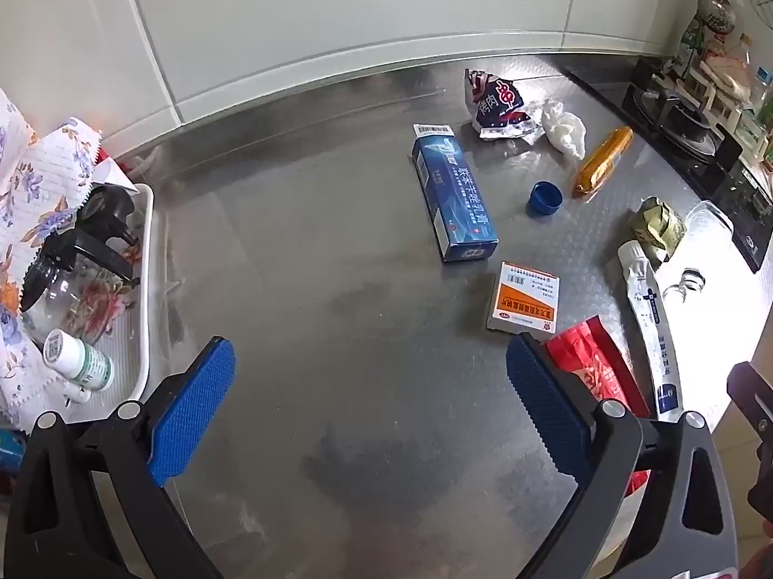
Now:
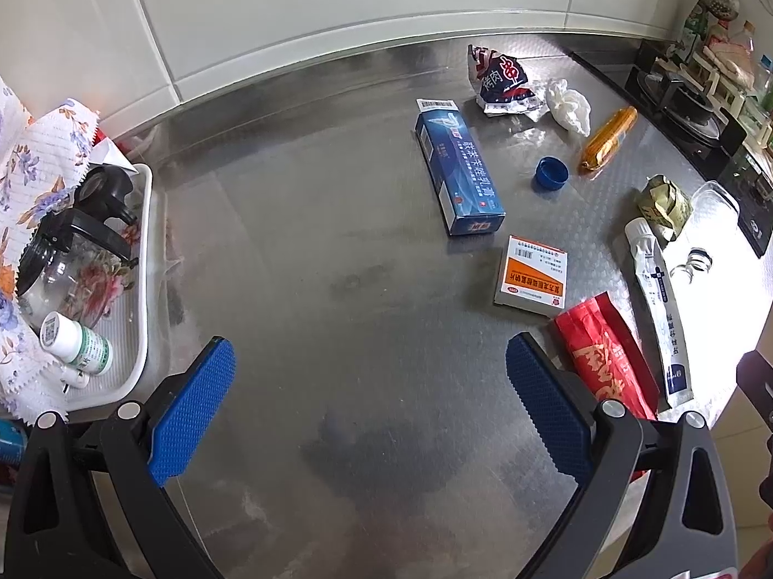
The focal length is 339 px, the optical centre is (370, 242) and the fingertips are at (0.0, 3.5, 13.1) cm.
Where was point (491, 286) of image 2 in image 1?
[483, 312]
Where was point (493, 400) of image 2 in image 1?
[484, 424]
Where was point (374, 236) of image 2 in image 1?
[371, 262]
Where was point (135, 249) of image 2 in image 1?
[137, 269]
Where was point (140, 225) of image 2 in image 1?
[142, 245]
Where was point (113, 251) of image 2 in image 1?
[115, 271]
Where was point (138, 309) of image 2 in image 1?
[139, 328]
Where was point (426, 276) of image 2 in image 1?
[421, 302]
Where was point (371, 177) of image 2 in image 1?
[369, 203]
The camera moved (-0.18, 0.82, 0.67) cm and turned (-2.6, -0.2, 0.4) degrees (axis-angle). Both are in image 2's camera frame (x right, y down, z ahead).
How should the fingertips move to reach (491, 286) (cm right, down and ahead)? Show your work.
Match in image 1: (483, 312)
Lens distortion: small
With the camera's turn undone = (483, 312) rotated by (2.6, 0.2, -0.4) degrees = (484, 295)
Shift in y = 295 - 286 = 9 px, too small to triangulate
Estimated depth ≈ 23.7 cm
Right of the camera ≈ 8.9 cm
Down from the camera ≈ 3.2 cm
Offset = (right, down, depth) - fingertips = (8.9, 3.2, 23.7) - (0.0, 3.5, 13.1) = (8.9, -0.3, 10.6) cm
Between the fingers? no
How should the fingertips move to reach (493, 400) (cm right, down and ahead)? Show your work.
Match in image 1: (484, 424)
Lens distortion: too large to triangulate
Estimated depth ≈ 19.2 cm
Right of the camera ≈ 8.0 cm
Down from the camera ≈ 10.3 cm
Offset = (right, down, depth) - fingertips = (8.0, 10.3, 19.2) - (0.0, 3.5, 13.1) = (8.0, 6.8, 6.1) cm
Between the fingers? no
